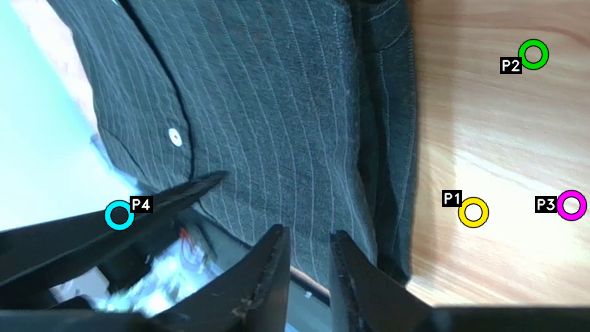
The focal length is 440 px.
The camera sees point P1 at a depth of 18.4 cm.
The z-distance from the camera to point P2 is 12.7 cm.
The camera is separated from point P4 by 15.0 cm.
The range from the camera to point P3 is 14.7 cm.
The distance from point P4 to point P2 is 14.1 cm.
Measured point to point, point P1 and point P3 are 4.3 cm apart.
